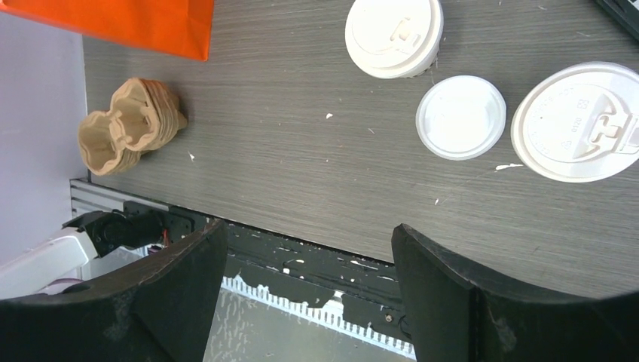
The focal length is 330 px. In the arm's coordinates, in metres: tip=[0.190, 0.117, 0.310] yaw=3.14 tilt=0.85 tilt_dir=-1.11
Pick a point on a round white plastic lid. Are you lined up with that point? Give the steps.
Round white plastic lid: at (460, 118)
Spot straight below the gripper: (419, 171)
Gap right in the picture ≈ 0.046 m
Gap up in the picture ≈ 0.063 m
Picture right, in the arm's axes = (cos(yaw), sin(yaw)) = (cos(3.14), sin(3.14)) = (-1.000, 0.002)
Picture up, in the arm's axes = (-sin(yaw), cos(yaw)) = (-0.002, -1.000)
Move = gap right · picture right + gap up · picture up = 0.046 · (-1.000, 0.002) + 0.063 · (-0.002, -1.000) = (-0.046, -0.063) m
Target = tip + move = (0.190, 0.117) + (-0.046, -0.063) = (0.144, 0.054) m
Length of the move = √((-0.046)² + (-0.063)²) = 0.078 m
Lined up (within 0.02 m)? 0.078 ≥ 0.02, so no
